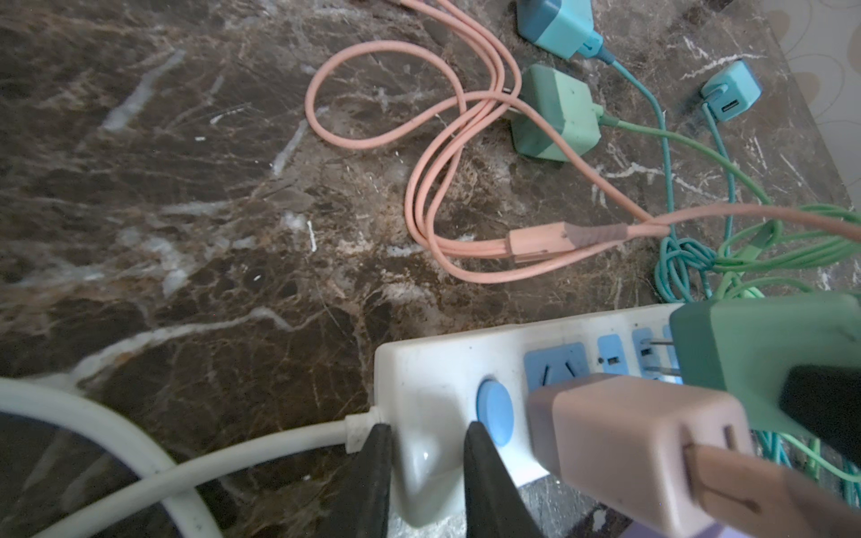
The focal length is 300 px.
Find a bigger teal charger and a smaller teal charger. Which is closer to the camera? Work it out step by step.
Bigger teal charger: pixel (554, 23), depth ≈ 19.6 cm
Smaller teal charger: pixel (731, 91), depth ≈ 28.9 cm
Comparison: 19.6 < 28.9
Closer to the camera: bigger teal charger
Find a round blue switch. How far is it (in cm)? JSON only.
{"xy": [493, 412], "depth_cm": 10.3}
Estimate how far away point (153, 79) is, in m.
0.11
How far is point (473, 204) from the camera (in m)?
0.16
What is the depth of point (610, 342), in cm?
13.7
